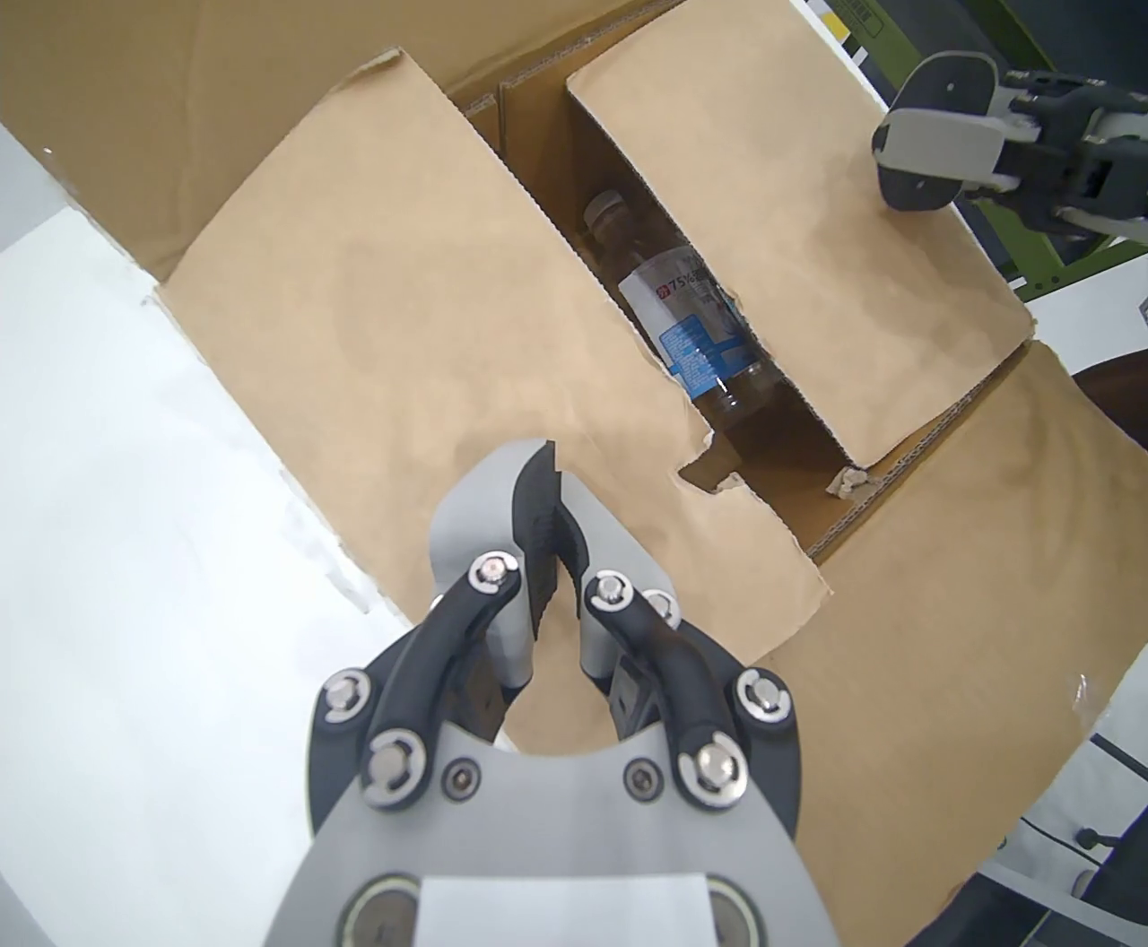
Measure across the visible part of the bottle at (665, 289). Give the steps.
Actual size ~ 18.1 cm
Opposite edges: (598, 195), (754, 411)
Apparent size = sqrt((754 - 598)**2 + (411 - 195)**2) = 266 px
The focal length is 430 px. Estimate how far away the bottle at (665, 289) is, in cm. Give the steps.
Depth = focal length * actual size / apparent size = 430 * 18.1 / 266 = 29.3 cm
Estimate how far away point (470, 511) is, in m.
0.10
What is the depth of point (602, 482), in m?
0.15
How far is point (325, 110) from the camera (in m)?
0.14
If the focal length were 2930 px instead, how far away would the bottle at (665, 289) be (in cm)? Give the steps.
Depth = focal length * actual size / apparent size = 2930 * 18.1 / 266 = 199.4 cm
